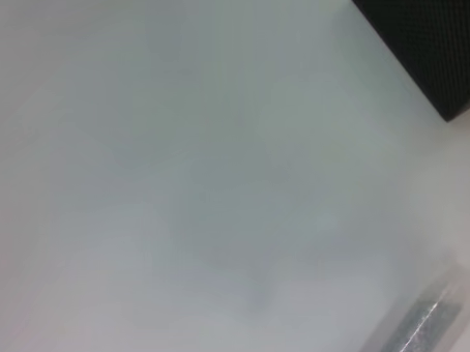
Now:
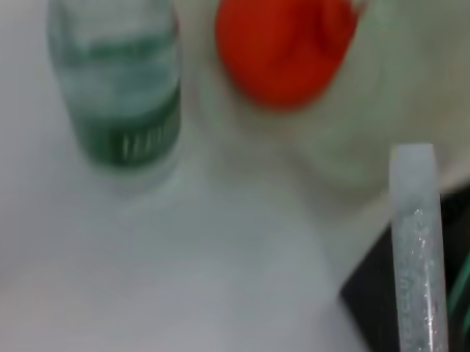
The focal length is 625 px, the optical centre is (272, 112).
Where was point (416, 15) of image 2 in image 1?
out of view
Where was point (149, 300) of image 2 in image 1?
[124, 43]
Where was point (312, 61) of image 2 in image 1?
out of view
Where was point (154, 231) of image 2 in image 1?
out of view
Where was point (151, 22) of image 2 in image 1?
out of view
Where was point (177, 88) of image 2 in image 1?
out of view
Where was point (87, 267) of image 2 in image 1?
[45, 16]
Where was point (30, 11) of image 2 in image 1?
out of view
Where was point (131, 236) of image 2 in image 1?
out of view
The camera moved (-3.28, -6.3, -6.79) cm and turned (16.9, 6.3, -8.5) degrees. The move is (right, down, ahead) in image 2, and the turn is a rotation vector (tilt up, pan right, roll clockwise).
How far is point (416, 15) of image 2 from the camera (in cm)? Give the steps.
Match in image 1: out of view, so can't triangulate
Depth ~ 44.2 cm
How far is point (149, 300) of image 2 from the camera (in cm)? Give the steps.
Match in image 1: (124, 43)
Lens distortion: small
Corrected for the turn = (124, 43) rotated by (-16.9, -6.3, 8.5) degrees = (46, 202)
Parallax in x = 46 - 149 = -103 px
Pixels from centre = 46 - 272 = -226 px
Depth = (focal length * move right - pixels from centre * move ahead) / parallax = (625 * (-3.28) - (-226) * (-6.79)) / (-103) = (-2050 - 1534.54) / (-103) = -3584.54 / (-103) = 34.8 cm
